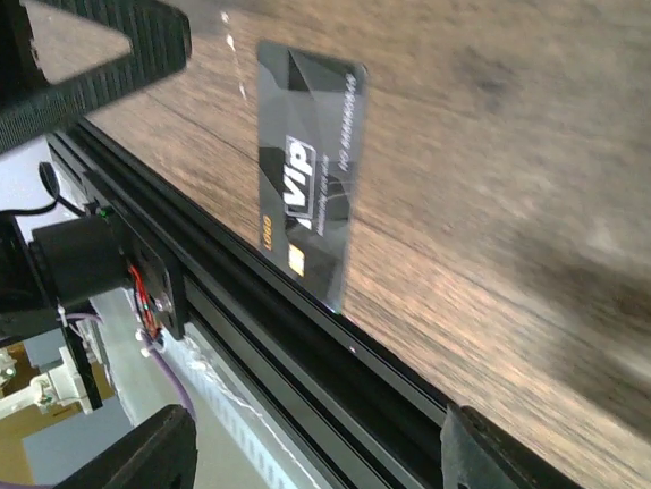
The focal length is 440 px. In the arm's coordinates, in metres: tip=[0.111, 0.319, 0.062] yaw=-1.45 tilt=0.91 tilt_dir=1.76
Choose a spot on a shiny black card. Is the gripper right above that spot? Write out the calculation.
Shiny black card: pixel (310, 93)
Spot straight below the gripper: (464, 343)
Error right in the image ≈ -0.066 m
Error up in the image ≈ 0.059 m
Image right, in the arm's axes = (cos(yaw), sin(yaw)) = (cos(-1.45), sin(-1.45)) = (0.121, -0.993)
Image up, in the arm's axes = (-sin(yaw), cos(yaw)) = (0.993, 0.121)
Move = error right × image right + error up × image up = -0.066 × (0.121, -0.993) + 0.059 × (0.993, 0.121) = (0.051, 0.073) m
Goal = tip + move = (0.111, 0.319) + (0.051, 0.073) = (0.162, 0.392) m
Distance to move = √(0.051² + 0.073²) = 0.089 m
Lined up (within 0.02 m)? 0.089 ≥ 0.02, so no
